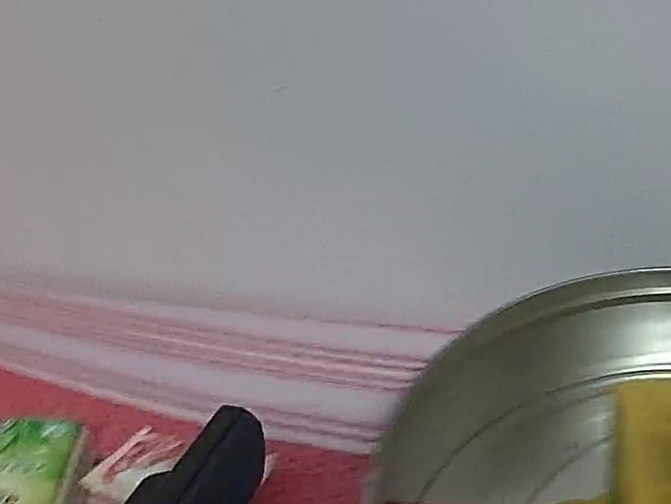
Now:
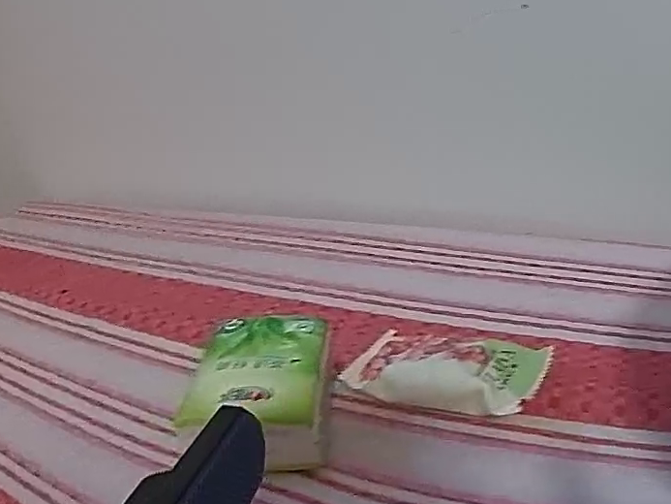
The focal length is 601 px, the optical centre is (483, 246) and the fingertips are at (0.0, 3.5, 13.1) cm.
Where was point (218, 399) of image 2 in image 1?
out of view
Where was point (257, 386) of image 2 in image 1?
[10, 488]
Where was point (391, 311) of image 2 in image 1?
[157, 406]
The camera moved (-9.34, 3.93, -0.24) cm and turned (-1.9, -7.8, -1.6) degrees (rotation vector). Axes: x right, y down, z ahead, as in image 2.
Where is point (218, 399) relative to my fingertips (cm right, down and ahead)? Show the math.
Match in image 1: out of view, so can't triangulate
Depth by eye ≈ 21.0 cm
Right of the camera ≈ -10.2 cm
Down from the camera ≈ 5.9 cm
From the fingertips = (right, down, depth) − fingertips = (-10.2, 5.9, 21.0) − (0.0, 3.5, 13.1) = (-10.2, 2.4, 7.9) cm
Between the fingers? no
